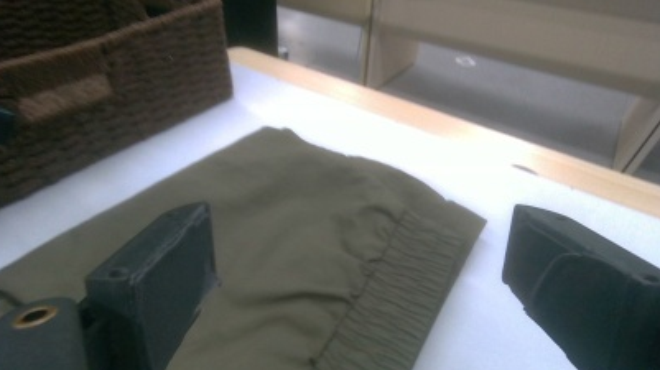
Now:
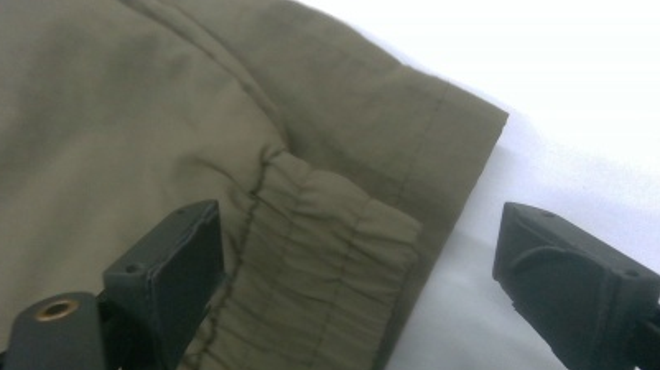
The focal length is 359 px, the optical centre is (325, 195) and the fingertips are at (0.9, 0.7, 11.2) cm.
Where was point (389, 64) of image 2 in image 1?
[441, 198]
